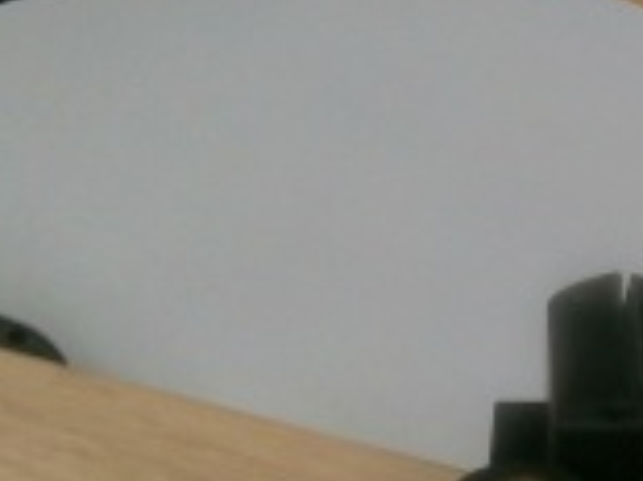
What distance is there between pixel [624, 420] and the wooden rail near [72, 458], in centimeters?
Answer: It's about 7.5 cm.
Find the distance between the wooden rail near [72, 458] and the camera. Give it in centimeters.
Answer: Estimated at 12.1 cm.
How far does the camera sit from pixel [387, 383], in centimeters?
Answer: Close to 27.2 cm.
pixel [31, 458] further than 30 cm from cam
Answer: nope
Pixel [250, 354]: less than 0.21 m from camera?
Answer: nope
